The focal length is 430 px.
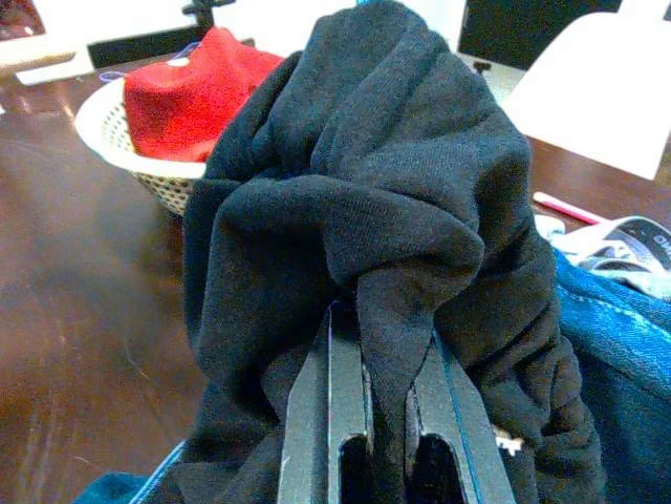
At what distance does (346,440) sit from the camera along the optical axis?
6.3cm

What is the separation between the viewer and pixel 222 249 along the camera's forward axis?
9.4cm

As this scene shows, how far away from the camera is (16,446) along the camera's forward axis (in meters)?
0.243

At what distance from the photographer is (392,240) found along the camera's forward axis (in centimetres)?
7.5

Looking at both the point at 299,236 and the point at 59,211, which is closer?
the point at 299,236

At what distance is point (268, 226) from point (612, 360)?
0.150 m

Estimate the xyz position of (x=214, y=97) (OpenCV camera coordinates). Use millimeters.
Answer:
(-91, -115, 331)

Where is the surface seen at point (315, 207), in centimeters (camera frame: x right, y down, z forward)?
(-0.3, -0.7, 8.1)

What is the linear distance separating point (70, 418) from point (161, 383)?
0.176ft

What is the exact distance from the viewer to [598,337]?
16.4cm

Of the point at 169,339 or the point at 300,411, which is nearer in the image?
the point at 300,411

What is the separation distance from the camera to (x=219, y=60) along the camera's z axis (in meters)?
0.348

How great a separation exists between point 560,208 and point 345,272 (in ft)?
1.352

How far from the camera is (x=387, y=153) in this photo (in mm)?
86

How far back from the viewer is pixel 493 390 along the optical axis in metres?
0.103

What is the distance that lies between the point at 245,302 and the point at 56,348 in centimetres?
27.0

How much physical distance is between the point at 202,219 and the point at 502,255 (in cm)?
7.5

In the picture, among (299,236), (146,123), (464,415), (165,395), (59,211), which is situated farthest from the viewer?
(59,211)

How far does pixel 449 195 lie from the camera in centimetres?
7.9

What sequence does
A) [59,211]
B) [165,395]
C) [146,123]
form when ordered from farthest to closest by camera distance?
[59,211] > [146,123] > [165,395]

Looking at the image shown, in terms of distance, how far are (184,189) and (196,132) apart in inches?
1.84

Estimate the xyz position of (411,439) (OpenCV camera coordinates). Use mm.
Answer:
(13, 32, 68)
